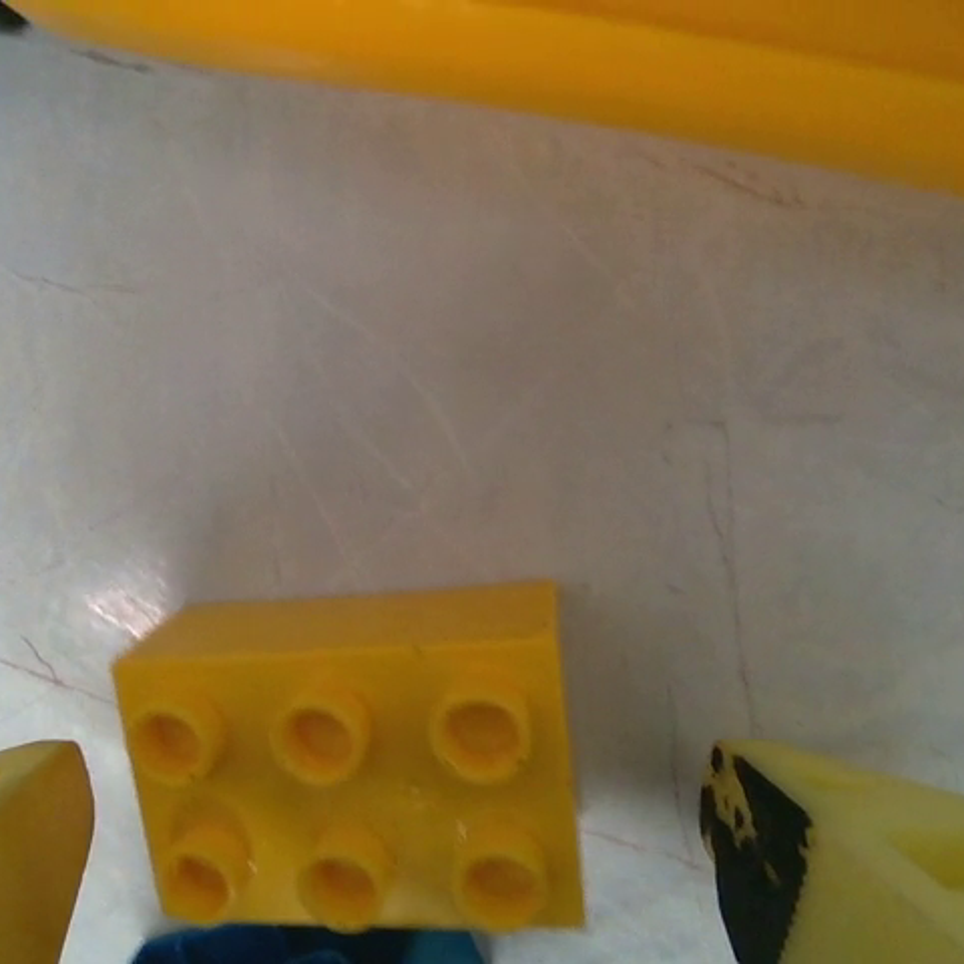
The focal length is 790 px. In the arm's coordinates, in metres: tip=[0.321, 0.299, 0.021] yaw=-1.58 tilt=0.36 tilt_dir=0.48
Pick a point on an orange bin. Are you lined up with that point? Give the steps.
Orange bin: pixel (553, 71)
Going straight down, the gripper lands at: (394, 782)
Gap right in the image ~ 0.017 m
Gap up in the image ~ 0.067 m
Image right, in the arm's axes = (cos(yaw), sin(yaw)) = (cos(-1.58), sin(-1.58)) = (-0.009, -1.000)
Image up, in the arm's axes = (-sin(yaw), cos(yaw)) = (1.000, -0.009)
Move = gap right * image right + gap up * image up = 0.017 * (-0.009, -1.000) + 0.067 * (1.000, -0.009) = (0.067, -0.018) m
Target = tip + move = (0.321, 0.299) + (0.067, -0.018) = (0.388, 0.281) m
Length of the move = sqrt(0.067**2 + (-0.018)**2) = 0.069 m
Lined up (within 0.02 m)? 0.069 >= 0.02, so no
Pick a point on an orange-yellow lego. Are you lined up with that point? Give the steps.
Orange-yellow lego: pixel (362, 754)
Going straight down, the gripper lands at: (394, 782)
Gap right in the image ~ 0.000 m
Gap up in the image ~ 0.010 m
Image right, in the arm's axes = (cos(yaw), sin(yaw)) = (cos(-1.58), sin(-1.58)) = (-0.009, -1.000)
Image up, in the arm's axes = (-sin(yaw), cos(yaw)) = (1.000, -0.009)
Move = gap right * image right + gap up * image up = 0.000 * (-0.009, -1.000) + 0.010 * (1.000, -0.009) = (0.010, 0.000) m
Target = tip + move = (0.321, 0.299) + (0.010, 0.000) = (0.331, 0.299) m
Length of the move = sqrt(0.010**2 + 0.000**2) = 0.010 m
Lined up (within 0.02 m)? 0.010 < 0.02, so yes
